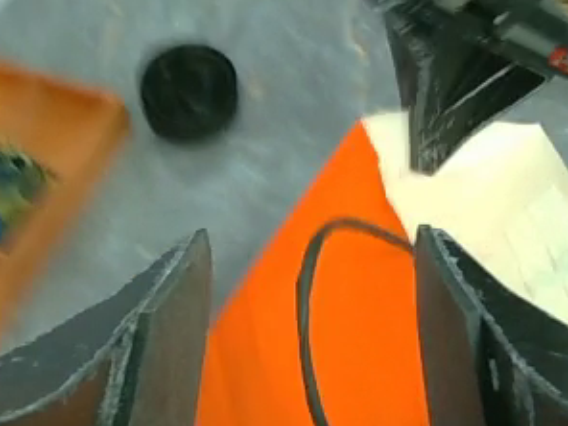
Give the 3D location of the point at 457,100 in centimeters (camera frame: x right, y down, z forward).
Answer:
(7.8, -5.0, 33.1)

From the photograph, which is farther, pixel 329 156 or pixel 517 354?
pixel 329 156

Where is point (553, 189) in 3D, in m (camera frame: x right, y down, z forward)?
(0.133, -0.012, 0.366)

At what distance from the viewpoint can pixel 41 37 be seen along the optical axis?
2.629 ft

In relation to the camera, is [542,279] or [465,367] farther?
[542,279]

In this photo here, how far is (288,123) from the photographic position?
70.6 cm

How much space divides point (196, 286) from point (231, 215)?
526mm

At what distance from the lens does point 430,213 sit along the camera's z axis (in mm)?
352

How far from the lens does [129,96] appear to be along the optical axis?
2.437 ft

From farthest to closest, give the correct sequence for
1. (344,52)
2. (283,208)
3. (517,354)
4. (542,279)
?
(344,52) → (283,208) → (542,279) → (517,354)

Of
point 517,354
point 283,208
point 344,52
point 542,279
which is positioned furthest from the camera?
point 344,52

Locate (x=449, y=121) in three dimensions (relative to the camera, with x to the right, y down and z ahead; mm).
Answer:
(76, -42, 339)

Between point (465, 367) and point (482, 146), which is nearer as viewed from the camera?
point (465, 367)

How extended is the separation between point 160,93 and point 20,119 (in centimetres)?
13.4

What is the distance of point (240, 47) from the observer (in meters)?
0.766

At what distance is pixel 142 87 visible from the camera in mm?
670

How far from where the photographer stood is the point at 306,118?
0.708 m

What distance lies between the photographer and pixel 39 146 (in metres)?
0.713

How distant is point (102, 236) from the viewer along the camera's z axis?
65.9 centimetres

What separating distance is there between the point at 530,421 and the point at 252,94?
0.675 metres

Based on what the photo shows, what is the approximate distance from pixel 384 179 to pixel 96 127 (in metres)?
0.385

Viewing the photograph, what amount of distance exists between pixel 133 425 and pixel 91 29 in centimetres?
76.8

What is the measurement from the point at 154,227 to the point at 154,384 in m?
0.566
